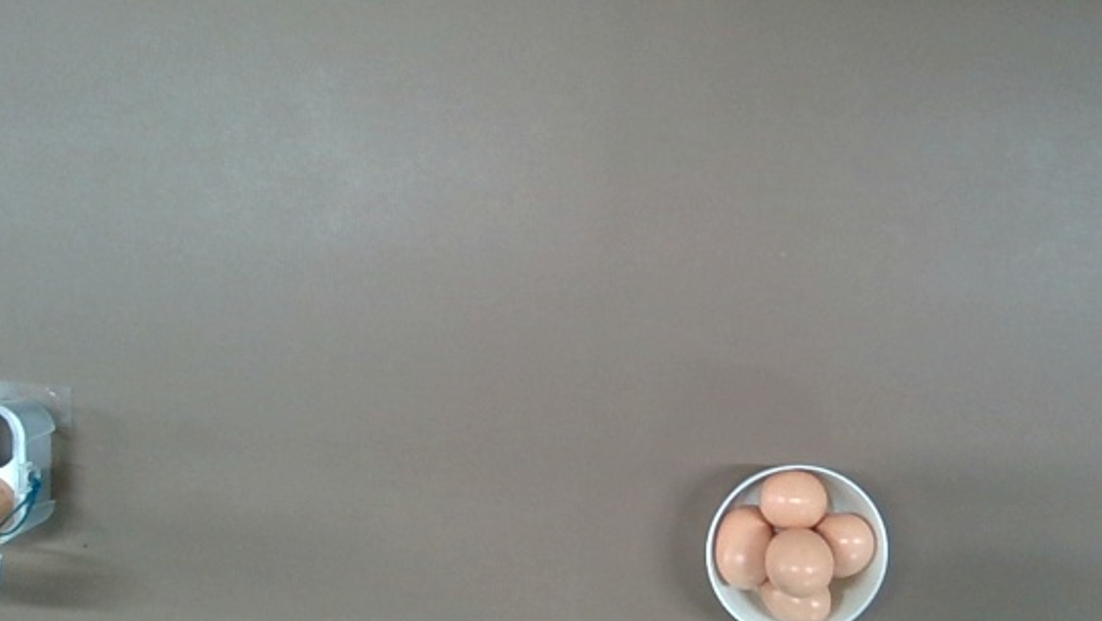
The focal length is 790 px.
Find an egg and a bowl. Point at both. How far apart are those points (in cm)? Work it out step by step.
Egg: at (849, 538), depth ~ 50.9 cm
Bowl: at (849, 497), depth ~ 52.2 cm
Offset across the image ~ 2.5 cm
Depth offset = 52.2 - 50.9 = 1.3 cm
Total distance = sqrt(offset across the image**2 + depth offset**2) = sqrt(2.5**2 + 1.3**2) = 2.8 cm
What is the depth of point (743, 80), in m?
0.524
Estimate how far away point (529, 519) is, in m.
0.565
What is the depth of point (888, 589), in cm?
56.2
